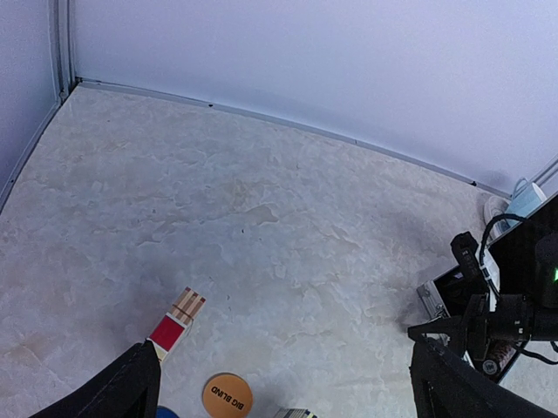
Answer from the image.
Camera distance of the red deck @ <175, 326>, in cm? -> Roughly 22.1 centimeters.
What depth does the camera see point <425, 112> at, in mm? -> Roughly 539 millimeters.
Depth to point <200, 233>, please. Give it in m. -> Roughly 0.349 meters.
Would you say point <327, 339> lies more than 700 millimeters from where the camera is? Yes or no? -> No.
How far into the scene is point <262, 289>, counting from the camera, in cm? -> Roughly 33.6 centimeters.
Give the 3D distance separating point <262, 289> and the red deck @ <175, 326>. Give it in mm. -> Roughly 131 millimeters.
